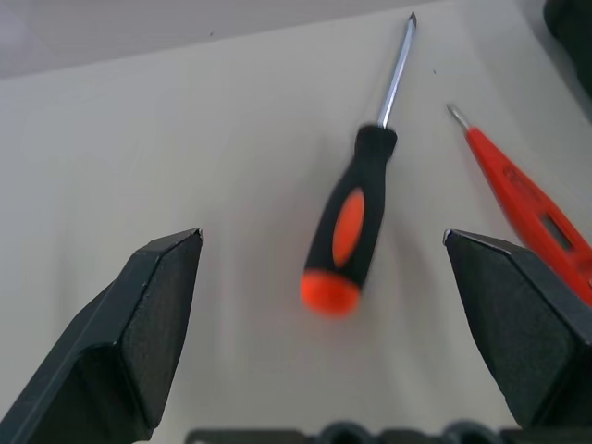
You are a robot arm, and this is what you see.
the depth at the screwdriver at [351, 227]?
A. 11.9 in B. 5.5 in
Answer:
B
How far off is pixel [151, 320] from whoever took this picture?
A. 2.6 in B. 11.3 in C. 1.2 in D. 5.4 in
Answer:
A
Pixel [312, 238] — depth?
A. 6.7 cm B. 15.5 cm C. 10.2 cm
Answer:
B
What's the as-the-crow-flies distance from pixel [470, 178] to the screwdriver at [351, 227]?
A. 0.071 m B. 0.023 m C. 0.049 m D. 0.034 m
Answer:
A
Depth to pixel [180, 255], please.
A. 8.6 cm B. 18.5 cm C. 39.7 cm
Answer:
A
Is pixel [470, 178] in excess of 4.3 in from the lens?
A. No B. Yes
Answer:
B
